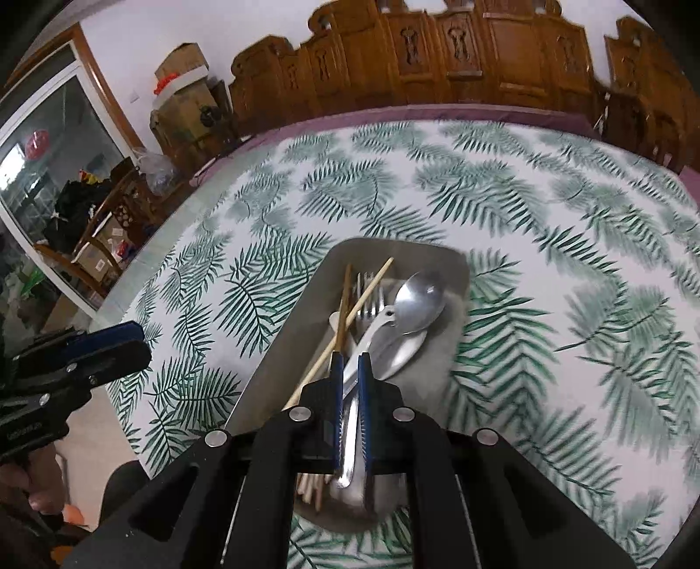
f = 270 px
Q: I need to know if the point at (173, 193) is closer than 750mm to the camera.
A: no
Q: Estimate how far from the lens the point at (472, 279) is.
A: 234mm
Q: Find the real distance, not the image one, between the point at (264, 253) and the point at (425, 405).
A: 289mm
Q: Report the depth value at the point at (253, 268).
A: 350mm
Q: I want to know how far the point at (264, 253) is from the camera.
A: 363mm
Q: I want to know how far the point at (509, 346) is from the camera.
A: 185mm
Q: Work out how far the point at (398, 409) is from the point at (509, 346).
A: 150mm
